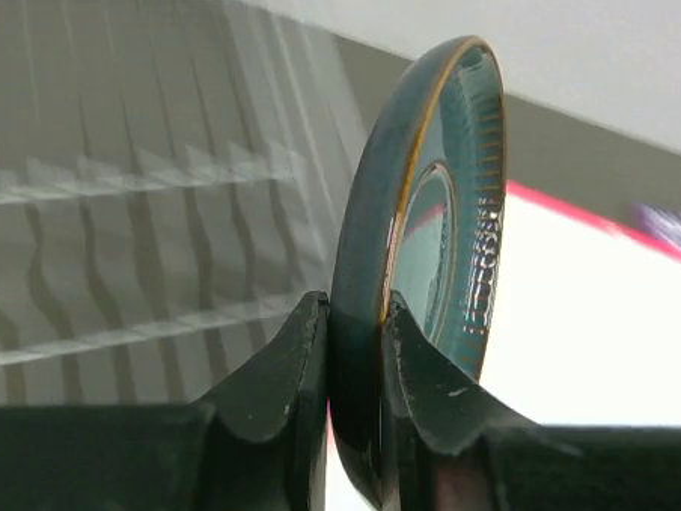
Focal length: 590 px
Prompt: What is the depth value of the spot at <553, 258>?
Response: Approx. 32 cm.

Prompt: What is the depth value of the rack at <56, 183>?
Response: Approx. 42 cm.

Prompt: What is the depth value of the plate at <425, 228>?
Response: Approx. 19 cm.

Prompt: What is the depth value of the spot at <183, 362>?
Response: Approx. 41 cm.

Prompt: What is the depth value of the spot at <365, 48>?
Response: Approx. 58 cm.

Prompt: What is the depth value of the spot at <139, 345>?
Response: Approx. 40 cm.

